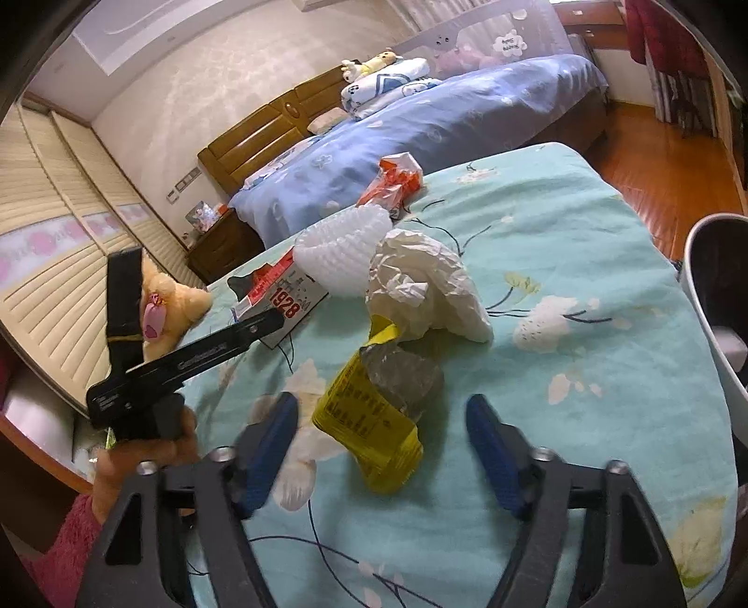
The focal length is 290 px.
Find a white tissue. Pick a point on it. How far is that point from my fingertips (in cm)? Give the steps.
Where the fingertips would meet: at (382, 400), depth ≈ 12.9 cm
White tissue: at (421, 285), depth ≈ 12.0 cm
Ahead = object depth − fingertip depth = 12.0 − 12.9 = -0.9 cm
Right of the fingertips ≈ 1.7 cm
Down from the fingertips ≈ -5.1 cm
Straight-line distance = √(ahead² + right² + down²) = √((-0.9)² + 1.7² + (-5.1)²) = 5.5 cm
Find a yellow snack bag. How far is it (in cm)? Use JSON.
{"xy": [351, 412], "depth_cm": 10.5}
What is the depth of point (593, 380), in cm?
10.1
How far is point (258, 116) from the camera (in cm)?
176.8
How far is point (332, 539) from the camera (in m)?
0.112
